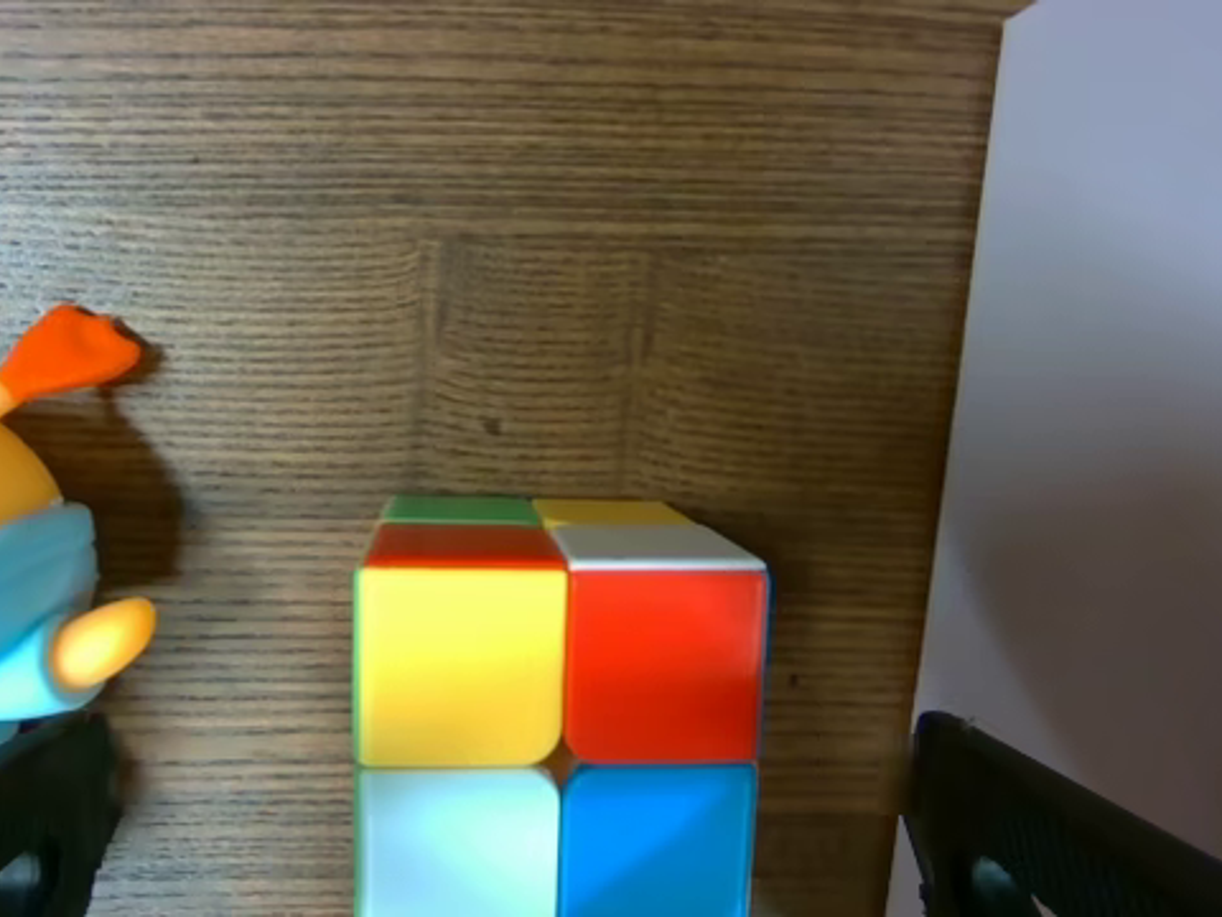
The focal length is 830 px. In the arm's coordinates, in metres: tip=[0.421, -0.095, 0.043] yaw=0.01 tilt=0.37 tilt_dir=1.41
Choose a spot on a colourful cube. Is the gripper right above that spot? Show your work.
Colourful cube: at (548, 701)
Spot straight below the gripper: (504, 737)
Error right in the picture ≈ 0.005 m
Error up in the picture ≈ 0.004 m
Picture right, in the arm's axes = (cos(yaw), sin(yaw)) = (cos(0.01), sin(0.01)) = (1.000, 0.010)
Picture up, in the arm's axes = (-sin(yaw), cos(yaw)) = (-0.010, 1.000)
Move = error right × picture right + error up × picture up = 0.005 × (1.000, 0.010) + 0.004 × (-0.010, 1.000) = (0.005, 0.004) m
Goal = tip + move = (0.421, -0.095) + (0.005, 0.004) = (0.426, -0.091) m
Length of the move = √(0.005² + 0.004²) = 0.006 m
Lined up (within 0.02 m)? 0.006 < 0.02, so yes
